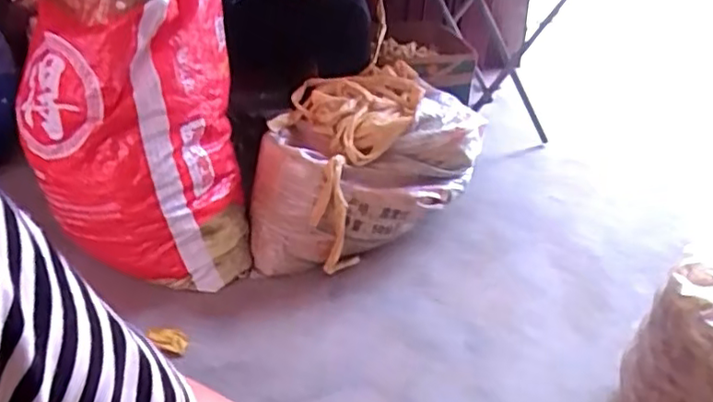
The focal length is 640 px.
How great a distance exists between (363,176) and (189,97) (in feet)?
1.150

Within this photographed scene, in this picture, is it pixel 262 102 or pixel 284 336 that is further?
pixel 262 102

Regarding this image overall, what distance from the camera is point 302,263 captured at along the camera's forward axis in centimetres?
121.9

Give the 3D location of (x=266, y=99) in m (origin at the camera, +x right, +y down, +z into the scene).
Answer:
(-0.240, -0.272, 1.721)

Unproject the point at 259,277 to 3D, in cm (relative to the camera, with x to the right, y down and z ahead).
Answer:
(-18.1, 14.1, 119.6)

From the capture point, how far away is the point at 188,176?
1099 millimetres

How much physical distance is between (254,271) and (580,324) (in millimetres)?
606

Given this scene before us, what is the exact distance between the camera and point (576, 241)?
139.1cm

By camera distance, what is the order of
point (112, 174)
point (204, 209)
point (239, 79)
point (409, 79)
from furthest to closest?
point (239, 79) → point (409, 79) → point (204, 209) → point (112, 174)

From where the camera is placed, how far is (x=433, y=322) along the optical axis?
1.137 metres

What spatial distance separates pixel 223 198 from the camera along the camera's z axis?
1184mm

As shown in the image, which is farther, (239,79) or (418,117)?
(239,79)

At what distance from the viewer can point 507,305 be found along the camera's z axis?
119.3 cm

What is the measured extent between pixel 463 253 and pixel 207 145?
0.547 m

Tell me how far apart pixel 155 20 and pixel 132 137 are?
0.605 ft

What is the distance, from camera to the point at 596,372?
1.082 m

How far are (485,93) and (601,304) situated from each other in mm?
859

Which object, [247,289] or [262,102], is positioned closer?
[247,289]

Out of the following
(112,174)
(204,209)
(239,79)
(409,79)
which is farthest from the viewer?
(239,79)

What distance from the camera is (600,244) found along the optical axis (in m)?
1.395

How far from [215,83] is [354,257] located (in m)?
0.417

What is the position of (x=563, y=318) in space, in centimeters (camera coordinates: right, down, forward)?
(38.0, 21.6, 118.4)

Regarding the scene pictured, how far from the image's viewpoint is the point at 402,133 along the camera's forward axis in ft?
4.063
